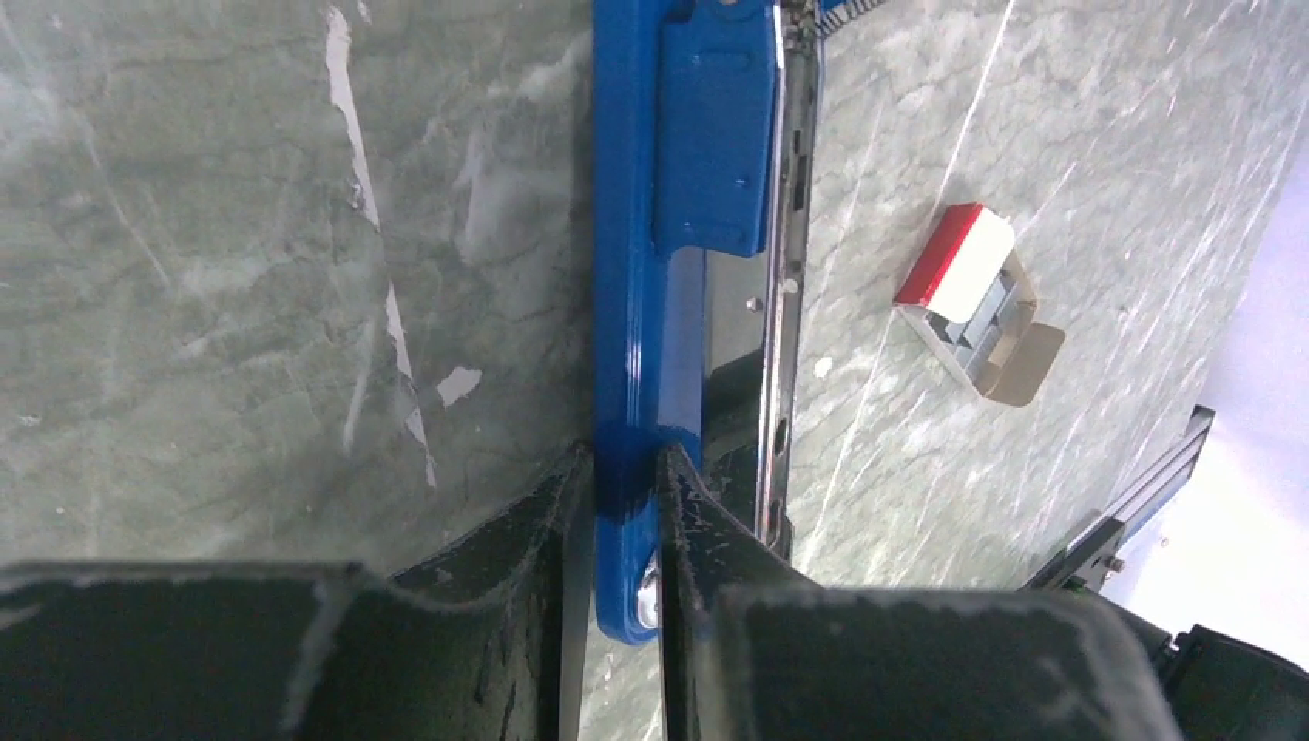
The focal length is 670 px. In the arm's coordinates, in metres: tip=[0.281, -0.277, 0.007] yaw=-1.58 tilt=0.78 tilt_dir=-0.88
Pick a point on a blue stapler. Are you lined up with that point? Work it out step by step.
Blue stapler: pixel (706, 62)
Spot straight below the gripper: (606, 438)
Gap right in the picture ≈ 0.004 m
Gap up in the picture ≈ 0.079 m
Picture right, in the arm's axes = (cos(yaw), sin(yaw)) = (cos(-1.58), sin(-1.58)) = (-0.009, -1.000)
Picture up, in the arm's axes = (-sin(yaw), cos(yaw)) = (1.000, -0.009)
Move = gap right × picture right + gap up × picture up = 0.004 × (-0.009, -1.000) + 0.079 × (1.000, -0.009) = (0.079, -0.005) m
Goal = tip + move = (0.281, -0.277) + (0.079, -0.005) = (0.360, -0.282) m
Length of the move = √(0.079² + (-0.005)²) = 0.079 m
Lined up (within 0.02 m)? 0.079 ≥ 0.02, so no
